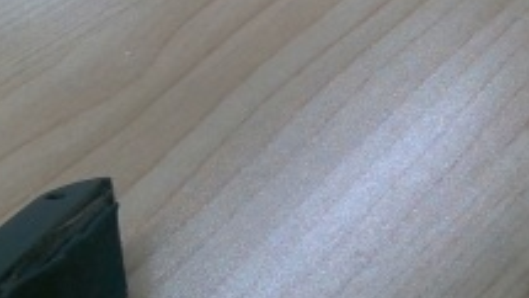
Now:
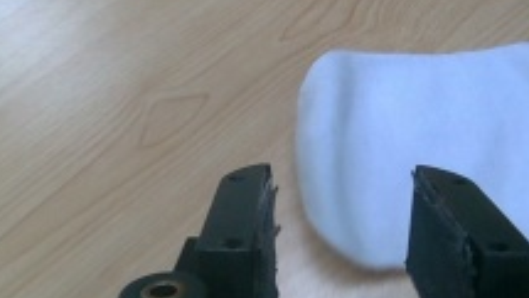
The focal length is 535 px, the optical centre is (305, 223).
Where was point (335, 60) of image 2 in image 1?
out of view
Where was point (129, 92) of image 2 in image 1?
out of view
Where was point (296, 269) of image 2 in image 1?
out of view
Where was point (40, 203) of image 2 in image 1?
out of view
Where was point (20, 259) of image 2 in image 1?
out of view
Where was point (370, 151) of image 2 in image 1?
out of view
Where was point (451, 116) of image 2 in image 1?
out of view
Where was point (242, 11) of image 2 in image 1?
out of view
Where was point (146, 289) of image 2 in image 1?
on the gripper
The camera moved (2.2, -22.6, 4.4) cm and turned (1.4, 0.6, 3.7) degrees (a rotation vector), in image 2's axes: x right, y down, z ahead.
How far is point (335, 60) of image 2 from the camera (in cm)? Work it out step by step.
Same point in image 1: out of view, so can't triangulate
Depth by eye ≈ 19.6 cm
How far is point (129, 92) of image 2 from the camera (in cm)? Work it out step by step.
Same point in image 1: out of view, so can't triangulate
Depth by eye ≈ 19.2 cm
